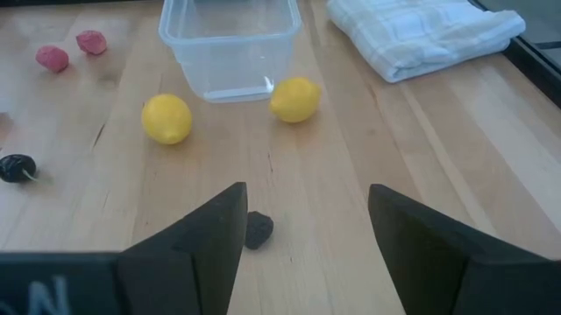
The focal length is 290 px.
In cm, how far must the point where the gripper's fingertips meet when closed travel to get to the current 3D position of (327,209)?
12.7

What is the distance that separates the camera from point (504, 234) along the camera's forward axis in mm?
218

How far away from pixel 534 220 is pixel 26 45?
59.4 cm

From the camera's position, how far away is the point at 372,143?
273 millimetres

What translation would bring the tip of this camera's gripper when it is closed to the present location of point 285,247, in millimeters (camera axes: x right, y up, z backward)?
(-8, -48, -104)

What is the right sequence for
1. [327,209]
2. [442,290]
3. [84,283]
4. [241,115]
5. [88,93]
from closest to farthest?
[84,283] → [442,290] → [327,209] → [241,115] → [88,93]

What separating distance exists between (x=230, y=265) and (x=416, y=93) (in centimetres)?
29.7

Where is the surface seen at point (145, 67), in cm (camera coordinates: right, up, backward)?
(-16.6, 10.9, -34.6)

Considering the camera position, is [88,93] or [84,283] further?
[88,93]

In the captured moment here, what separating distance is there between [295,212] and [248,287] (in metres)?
0.066

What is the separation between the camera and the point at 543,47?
333mm

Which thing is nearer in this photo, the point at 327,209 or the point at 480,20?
the point at 327,209

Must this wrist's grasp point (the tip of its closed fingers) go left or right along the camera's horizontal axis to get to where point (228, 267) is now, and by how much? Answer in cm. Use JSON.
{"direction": "left", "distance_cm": 2.8}

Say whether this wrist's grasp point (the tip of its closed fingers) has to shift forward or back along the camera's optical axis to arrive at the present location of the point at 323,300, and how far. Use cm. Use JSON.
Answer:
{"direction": "forward", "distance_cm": 8.2}

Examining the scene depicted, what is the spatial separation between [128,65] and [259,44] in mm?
202

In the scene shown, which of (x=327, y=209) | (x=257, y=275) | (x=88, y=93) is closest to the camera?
(x=257, y=275)

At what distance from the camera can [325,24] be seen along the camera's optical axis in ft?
1.325

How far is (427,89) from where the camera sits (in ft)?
1.045

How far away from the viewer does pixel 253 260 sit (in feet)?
0.680

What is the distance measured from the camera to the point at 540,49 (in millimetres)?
332

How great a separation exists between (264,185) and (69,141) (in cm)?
19.8

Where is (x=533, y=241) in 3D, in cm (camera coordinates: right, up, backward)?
(19.0, -6.4, -21.4)

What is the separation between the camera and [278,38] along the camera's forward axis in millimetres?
239

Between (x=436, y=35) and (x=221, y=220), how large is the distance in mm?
345

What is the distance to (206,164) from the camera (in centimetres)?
25.8

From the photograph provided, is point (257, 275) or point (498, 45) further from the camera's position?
point (498, 45)

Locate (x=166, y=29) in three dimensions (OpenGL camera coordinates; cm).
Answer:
(-9.8, 10.9, -24.2)
